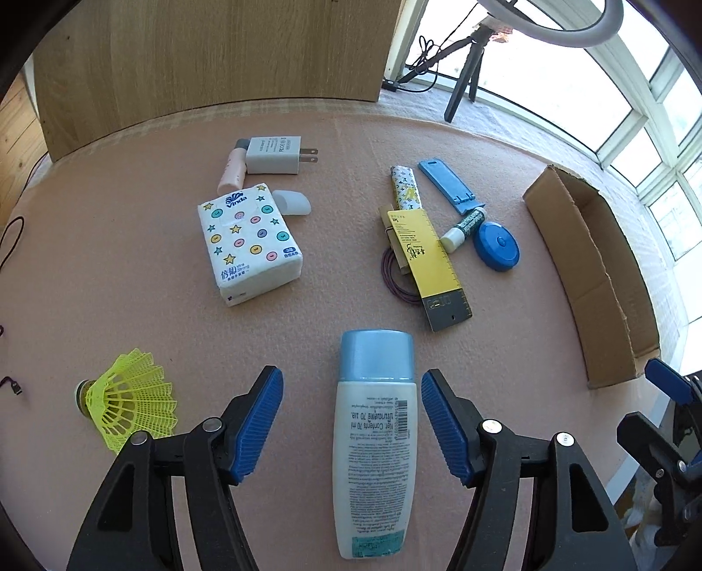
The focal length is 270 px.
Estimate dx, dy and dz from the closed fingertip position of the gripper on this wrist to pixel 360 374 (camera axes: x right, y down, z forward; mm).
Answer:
(4, 4, 6)

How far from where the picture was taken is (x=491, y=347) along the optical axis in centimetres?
18.8

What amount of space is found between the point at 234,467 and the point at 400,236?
0.551 ft

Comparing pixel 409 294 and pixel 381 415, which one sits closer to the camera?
pixel 381 415

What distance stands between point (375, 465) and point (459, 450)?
2.59 inches

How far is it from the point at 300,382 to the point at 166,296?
0.11 metres

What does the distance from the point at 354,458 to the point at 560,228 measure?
0.978ft

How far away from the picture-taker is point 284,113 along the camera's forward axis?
26.0cm

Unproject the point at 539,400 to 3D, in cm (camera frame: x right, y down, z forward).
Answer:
(15.8, 8.6, 17.8)

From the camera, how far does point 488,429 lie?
71 millimetres

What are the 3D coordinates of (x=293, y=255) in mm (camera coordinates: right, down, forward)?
(-35, -26, 157)

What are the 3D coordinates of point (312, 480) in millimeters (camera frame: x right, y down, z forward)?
(-24, 106, 132)

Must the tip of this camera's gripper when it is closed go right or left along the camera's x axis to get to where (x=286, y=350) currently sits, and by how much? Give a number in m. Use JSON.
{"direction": "left", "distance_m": 0.040}

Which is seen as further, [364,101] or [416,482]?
[364,101]

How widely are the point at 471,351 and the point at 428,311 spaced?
0.163 ft

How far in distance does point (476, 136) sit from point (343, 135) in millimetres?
218

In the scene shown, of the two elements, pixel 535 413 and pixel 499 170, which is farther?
pixel 499 170

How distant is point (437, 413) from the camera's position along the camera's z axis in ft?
0.31

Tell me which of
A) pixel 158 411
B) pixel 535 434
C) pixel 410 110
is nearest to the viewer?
pixel 158 411

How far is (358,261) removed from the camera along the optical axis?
7.65 inches

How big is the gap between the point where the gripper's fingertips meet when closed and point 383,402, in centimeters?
2.4

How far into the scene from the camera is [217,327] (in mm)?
156

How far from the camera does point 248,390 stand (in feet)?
0.48

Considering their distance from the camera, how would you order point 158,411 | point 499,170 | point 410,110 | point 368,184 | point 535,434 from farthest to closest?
point 410,110
point 499,170
point 368,184
point 535,434
point 158,411

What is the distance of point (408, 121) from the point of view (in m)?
0.29

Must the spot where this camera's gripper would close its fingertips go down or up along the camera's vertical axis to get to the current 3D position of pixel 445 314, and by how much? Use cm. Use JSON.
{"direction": "up", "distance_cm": 2.4}

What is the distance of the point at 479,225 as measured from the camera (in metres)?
0.23
